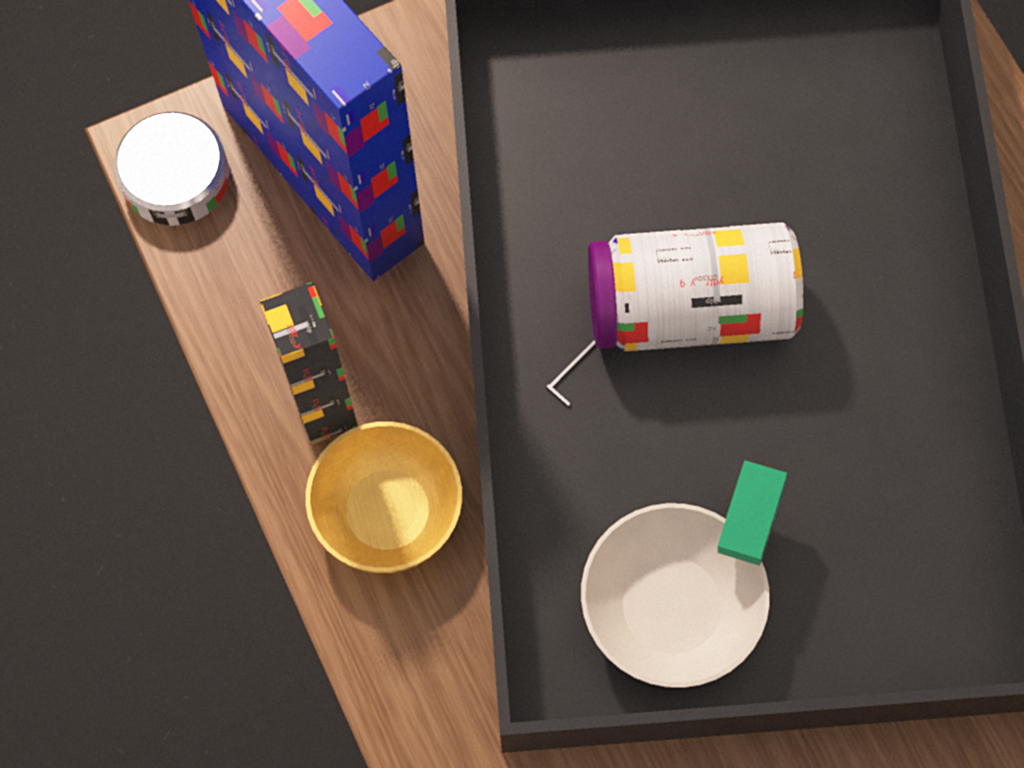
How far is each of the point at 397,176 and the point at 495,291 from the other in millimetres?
155

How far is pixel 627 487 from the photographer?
4.788ft

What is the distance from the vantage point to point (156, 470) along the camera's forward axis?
2.327 m

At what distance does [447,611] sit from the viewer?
4.700 feet

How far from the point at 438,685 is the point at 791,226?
44.6cm

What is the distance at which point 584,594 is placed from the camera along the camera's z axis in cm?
139.2

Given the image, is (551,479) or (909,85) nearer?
(551,479)

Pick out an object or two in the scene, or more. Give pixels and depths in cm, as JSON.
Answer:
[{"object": "hex key", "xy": [566, 371], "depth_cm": 148.7}, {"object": "box", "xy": [322, 115], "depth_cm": 130.0}]

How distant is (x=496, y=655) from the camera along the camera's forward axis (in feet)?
4.414

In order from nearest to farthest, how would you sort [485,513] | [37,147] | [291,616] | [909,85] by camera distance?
[485,513] → [909,85] → [291,616] → [37,147]

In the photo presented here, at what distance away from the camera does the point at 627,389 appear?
148.5 cm

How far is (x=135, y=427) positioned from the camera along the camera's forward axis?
234.5 cm

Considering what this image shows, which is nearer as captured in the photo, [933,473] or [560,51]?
[933,473]

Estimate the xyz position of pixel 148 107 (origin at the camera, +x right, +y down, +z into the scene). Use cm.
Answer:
(-28.9, -22.0, 157.2)

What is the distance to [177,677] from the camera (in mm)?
2244

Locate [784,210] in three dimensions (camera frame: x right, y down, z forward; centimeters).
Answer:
(21.1, -13.4, 153.3)

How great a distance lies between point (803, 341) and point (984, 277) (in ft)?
0.482

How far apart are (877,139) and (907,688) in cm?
43.3
